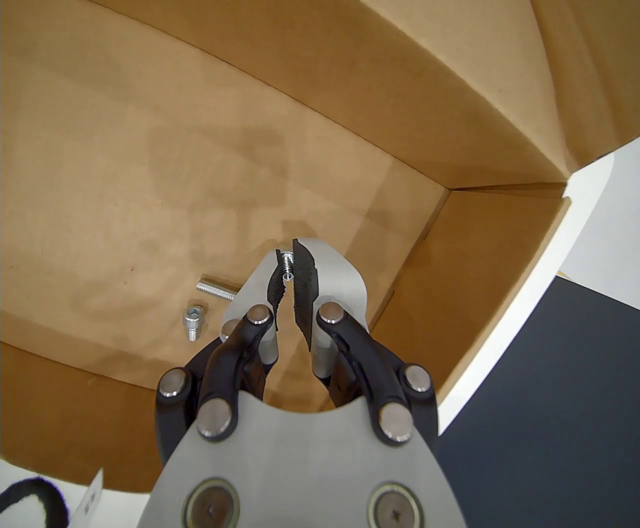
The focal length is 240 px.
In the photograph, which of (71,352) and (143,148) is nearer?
(143,148)

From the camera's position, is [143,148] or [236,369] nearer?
[236,369]

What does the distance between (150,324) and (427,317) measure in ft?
0.543

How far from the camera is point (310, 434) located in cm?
5.6

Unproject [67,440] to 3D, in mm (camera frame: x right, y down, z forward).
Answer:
(-125, 95, 114)

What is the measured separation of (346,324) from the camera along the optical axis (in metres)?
0.082

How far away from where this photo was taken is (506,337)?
0.648 feet

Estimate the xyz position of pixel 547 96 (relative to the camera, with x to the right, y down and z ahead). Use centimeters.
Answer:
(10.3, -6.9, 9.0)

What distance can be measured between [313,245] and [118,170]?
0.355 feet

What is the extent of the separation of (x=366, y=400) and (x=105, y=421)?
15.9 cm

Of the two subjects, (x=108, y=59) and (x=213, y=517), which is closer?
(x=213, y=517)

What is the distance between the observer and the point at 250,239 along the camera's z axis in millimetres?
141

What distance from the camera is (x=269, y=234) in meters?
0.142

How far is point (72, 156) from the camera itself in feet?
0.381

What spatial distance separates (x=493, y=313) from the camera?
0.098m

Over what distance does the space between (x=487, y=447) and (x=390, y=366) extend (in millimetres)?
340

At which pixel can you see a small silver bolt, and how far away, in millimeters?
[285,259], 124 millimeters

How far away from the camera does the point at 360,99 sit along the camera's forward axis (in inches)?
3.91
